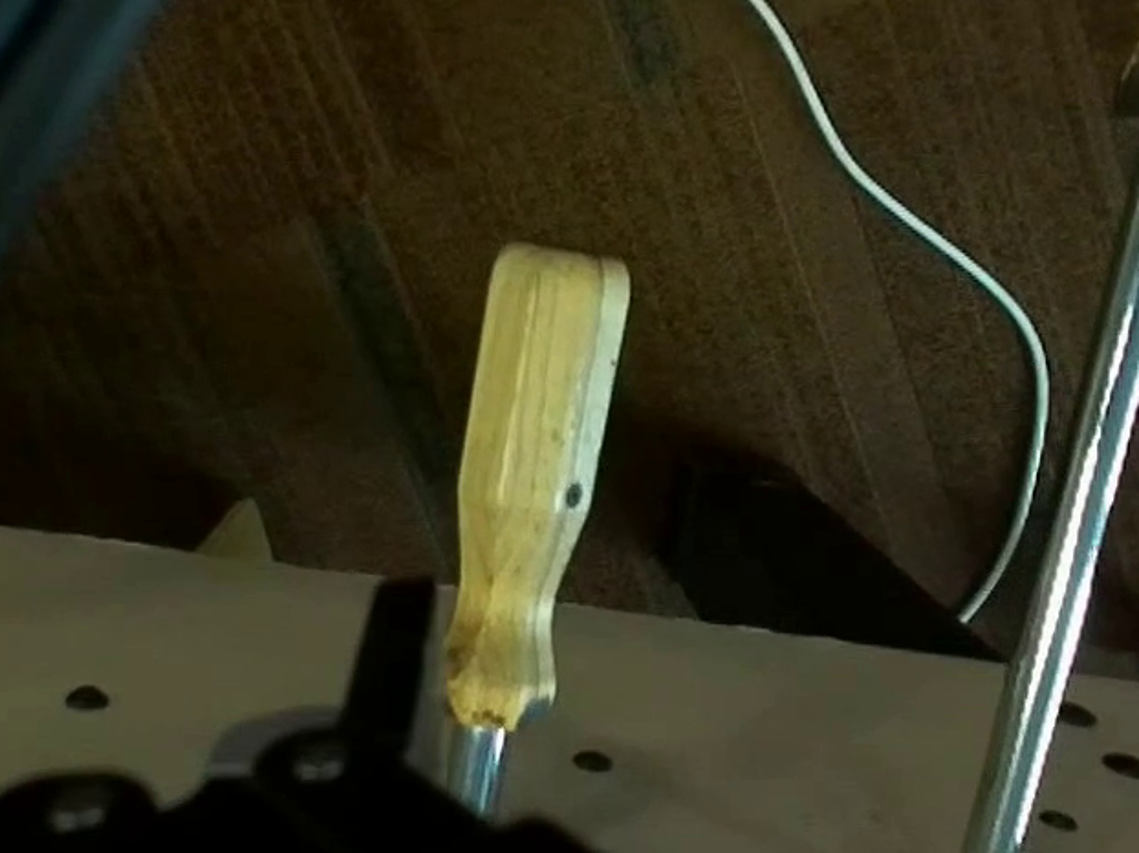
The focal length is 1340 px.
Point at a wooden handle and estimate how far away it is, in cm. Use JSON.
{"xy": [555, 291], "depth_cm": 32.4}
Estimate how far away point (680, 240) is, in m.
1.20
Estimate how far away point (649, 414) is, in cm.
123.2
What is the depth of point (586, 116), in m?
1.17
